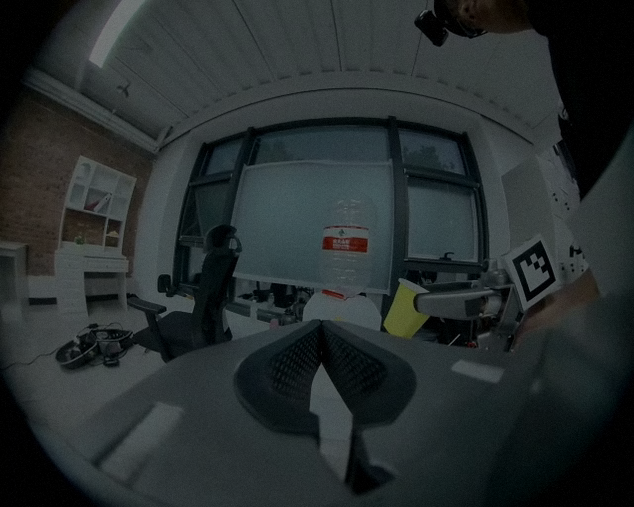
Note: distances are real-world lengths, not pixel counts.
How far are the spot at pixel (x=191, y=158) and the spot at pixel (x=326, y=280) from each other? 94.1 inches
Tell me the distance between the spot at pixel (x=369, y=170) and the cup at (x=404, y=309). 53.6 inches
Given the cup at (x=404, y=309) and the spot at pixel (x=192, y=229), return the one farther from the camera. the spot at pixel (x=192, y=229)
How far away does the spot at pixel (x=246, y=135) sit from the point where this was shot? 55.3 inches
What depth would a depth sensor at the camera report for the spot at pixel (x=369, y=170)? 48.2 inches
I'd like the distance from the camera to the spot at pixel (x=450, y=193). 41.7 inches
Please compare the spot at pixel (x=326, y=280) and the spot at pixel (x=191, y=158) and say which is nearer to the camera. the spot at pixel (x=326, y=280)
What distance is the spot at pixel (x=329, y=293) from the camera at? 23.2 inches
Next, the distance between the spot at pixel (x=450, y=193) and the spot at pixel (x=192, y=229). 112.4 inches
